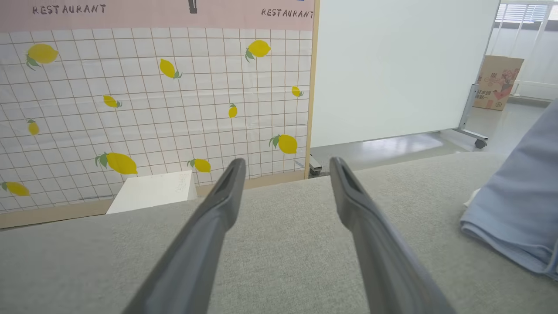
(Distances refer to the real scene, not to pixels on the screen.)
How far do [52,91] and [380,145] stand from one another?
1513 millimetres

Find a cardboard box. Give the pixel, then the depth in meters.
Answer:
(499, 83), 1.871 meters

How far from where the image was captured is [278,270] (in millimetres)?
203

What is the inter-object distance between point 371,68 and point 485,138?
34.58 inches

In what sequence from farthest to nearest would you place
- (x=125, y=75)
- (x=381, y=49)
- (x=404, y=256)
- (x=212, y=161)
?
(x=381, y=49)
(x=212, y=161)
(x=125, y=75)
(x=404, y=256)

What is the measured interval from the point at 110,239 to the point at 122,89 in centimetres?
54.4

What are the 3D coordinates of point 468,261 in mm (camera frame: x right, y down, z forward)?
(195, 115, 205)

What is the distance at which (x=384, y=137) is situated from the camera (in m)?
1.238

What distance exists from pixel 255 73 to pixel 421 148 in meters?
1.150

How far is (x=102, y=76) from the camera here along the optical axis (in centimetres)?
59.4

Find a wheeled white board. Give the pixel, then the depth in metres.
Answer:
[392,70], 1.064 metres

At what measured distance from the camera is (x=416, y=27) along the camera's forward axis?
1002 mm

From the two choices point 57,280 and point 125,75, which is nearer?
point 57,280

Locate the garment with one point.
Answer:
(518,204)

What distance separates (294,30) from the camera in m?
0.691

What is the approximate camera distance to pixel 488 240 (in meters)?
0.224

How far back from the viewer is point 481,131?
147.1 cm

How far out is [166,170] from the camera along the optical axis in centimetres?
76.7

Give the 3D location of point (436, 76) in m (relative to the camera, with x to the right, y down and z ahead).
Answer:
(0.889, -0.407, 1.160)

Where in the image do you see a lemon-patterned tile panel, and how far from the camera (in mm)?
(152, 100), 659 mm

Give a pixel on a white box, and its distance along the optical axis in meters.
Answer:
(152,191), 0.678 meters

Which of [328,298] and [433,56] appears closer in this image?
[328,298]
